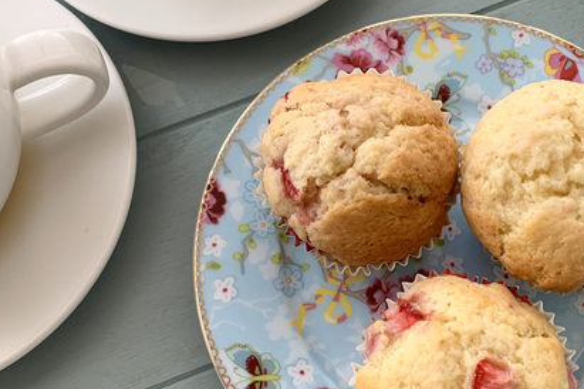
Q: Before I do anything, I need to know how wide the white paper muffin liner @ (x=367, y=267) is. Measure in mm.
A: Approximately 65 mm.
Q: Camera-to-white paper muffin liner @ (x=367, y=267) range? Measure in mm.
A: 441 mm from the camera.
Q: Let me know the depth of the strawberry muffin @ (x=466, y=388). Measure in mm.
A: Depth: 391 mm.
Q: Report the depth value at the muffin with strawberry pieces @ (x=573, y=186). Measure in mm.
A: The depth is 408 mm.
Q: need distance the pleated cupcake wrapper @ (x=473, y=280) to the strawberry muffin @ (x=466, y=388)
Measure in mm.
A: I get 54 mm.
